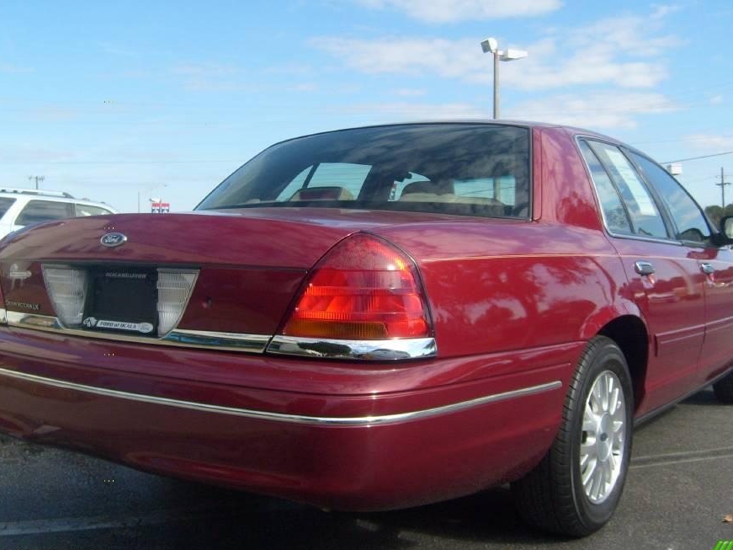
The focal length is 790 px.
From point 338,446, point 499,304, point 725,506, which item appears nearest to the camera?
point 338,446

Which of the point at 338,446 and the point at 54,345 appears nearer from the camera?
the point at 338,446

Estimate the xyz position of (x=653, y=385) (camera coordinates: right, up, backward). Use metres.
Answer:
(1.24, -0.48, -3.43)

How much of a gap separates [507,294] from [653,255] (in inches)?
52.1

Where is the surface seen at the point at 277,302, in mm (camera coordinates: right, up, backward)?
(-246, -76, -2180)

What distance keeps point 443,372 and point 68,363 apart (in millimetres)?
1157

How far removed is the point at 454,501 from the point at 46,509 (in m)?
1.64

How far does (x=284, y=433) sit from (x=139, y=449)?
0.51m

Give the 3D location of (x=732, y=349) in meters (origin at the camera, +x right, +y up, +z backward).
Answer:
(2.14, -0.44, -4.62)

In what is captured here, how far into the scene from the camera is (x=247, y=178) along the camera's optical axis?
3637 millimetres

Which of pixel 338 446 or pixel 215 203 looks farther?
pixel 215 203

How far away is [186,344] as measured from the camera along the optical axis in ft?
7.51

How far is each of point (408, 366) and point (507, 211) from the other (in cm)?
101

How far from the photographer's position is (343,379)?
204 centimetres

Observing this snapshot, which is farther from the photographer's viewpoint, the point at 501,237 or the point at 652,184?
the point at 652,184

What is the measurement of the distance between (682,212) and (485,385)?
8.57 feet

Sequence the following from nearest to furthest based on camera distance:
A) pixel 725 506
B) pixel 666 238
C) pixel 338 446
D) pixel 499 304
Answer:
pixel 338 446 → pixel 499 304 → pixel 725 506 → pixel 666 238

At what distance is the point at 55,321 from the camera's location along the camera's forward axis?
2634 mm

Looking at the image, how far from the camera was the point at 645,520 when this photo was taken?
309 centimetres

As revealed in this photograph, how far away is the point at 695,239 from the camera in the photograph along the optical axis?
435 cm

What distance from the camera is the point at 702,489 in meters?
3.48

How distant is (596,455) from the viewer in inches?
116

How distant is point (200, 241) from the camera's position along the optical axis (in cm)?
235
